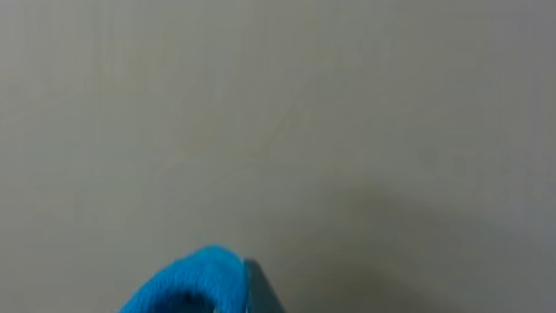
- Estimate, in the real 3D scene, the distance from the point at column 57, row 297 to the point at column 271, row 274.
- 197 mm.
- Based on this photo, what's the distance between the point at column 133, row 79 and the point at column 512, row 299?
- 236 mm.
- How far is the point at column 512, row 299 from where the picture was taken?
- 241 mm.
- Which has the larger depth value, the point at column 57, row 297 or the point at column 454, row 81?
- The point at column 57, row 297.
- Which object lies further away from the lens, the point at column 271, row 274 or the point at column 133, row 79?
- The point at column 271, row 274.
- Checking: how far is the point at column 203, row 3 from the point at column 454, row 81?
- 108 mm.
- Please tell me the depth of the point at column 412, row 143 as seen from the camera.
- 191 mm.
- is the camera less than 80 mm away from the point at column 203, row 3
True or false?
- False.
